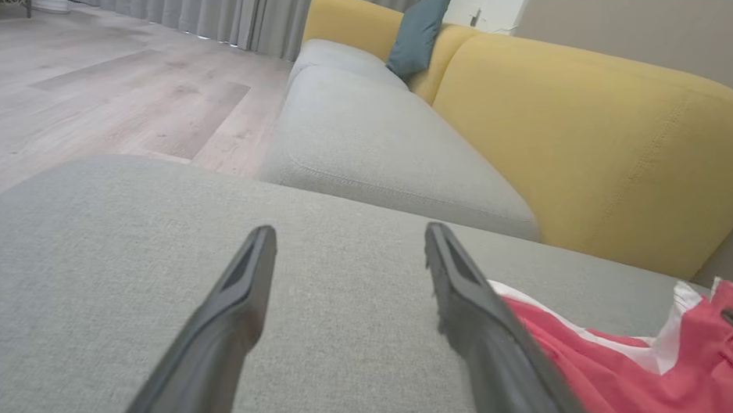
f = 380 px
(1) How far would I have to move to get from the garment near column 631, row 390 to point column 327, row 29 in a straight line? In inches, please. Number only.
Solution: 112.1
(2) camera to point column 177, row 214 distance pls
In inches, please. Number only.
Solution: 14.2
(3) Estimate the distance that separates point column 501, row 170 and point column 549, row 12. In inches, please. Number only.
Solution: 38.6
